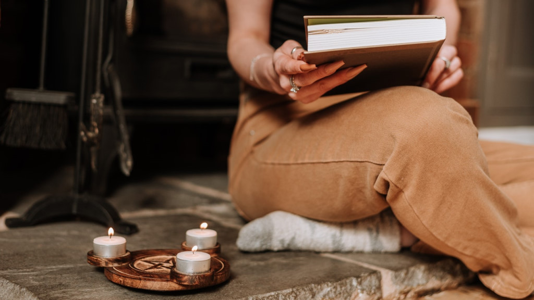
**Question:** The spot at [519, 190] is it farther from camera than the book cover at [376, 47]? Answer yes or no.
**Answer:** Yes.

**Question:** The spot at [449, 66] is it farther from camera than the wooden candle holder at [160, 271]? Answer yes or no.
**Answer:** Yes.

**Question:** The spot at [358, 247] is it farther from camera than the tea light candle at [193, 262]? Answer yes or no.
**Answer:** Yes.

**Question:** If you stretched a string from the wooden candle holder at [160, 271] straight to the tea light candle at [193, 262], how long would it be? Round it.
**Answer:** Approximately 7 cm.

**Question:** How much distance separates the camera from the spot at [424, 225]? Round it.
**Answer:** Approximately 99 cm.

